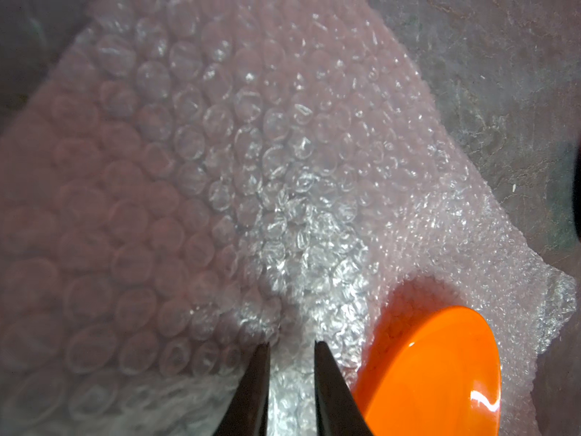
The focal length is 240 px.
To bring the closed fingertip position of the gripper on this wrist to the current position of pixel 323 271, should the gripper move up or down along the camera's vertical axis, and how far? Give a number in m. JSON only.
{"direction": "up", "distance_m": 0.027}

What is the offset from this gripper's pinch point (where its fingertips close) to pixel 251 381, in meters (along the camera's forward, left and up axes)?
(-0.022, 0.013, 0.003)

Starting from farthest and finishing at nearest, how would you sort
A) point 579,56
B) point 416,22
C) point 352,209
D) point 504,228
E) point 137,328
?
point 579,56, point 504,228, point 416,22, point 352,209, point 137,328

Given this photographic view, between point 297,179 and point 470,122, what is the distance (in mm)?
156

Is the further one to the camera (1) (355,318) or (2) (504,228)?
(2) (504,228)

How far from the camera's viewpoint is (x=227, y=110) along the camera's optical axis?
0.080 m

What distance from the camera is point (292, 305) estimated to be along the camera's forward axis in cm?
10.2

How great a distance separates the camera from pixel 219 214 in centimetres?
8.6

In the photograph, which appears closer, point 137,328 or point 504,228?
point 137,328

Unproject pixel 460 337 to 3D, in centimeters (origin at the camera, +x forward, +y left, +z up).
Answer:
(15.2, -10.6, -7.0)

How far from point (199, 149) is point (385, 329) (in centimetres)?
12.0

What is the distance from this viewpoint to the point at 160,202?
7.7 cm

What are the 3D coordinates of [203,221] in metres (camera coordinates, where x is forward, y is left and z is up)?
(0.084, 0.030, -0.001)

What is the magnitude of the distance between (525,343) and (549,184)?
15.9 cm

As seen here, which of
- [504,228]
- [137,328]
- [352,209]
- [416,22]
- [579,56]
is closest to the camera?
[137,328]

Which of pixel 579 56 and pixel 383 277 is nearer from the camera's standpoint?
pixel 383 277

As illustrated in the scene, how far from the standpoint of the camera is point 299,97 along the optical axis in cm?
8.9

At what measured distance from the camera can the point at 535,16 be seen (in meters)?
0.223

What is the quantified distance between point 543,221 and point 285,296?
31.1 cm

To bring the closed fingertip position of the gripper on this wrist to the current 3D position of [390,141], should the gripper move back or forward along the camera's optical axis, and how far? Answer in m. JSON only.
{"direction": "forward", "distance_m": 0.023}

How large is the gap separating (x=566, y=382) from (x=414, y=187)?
1.387ft

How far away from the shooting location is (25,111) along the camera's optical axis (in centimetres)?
6.3

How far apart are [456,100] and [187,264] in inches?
7.41

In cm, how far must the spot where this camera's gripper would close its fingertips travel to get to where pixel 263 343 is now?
1.2

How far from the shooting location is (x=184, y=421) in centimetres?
8.6

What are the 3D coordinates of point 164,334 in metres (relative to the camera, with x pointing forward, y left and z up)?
(0.081, 0.041, -0.036)

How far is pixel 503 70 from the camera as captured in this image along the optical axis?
19.6 centimetres
